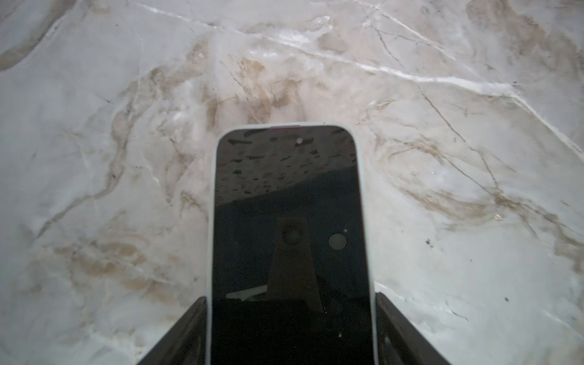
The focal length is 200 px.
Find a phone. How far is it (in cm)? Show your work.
Location: (290, 303)
Edge pixels: (211, 244), (365, 244)
Size in the image = 365 - 211 = 154 px
Actual size: about 7.1 cm
Depth = focal length * actual size / size in the image = 200 * 7.1 / 154 = 9.2 cm
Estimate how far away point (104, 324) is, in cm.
11.5
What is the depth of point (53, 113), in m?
0.133
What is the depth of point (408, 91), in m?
0.171
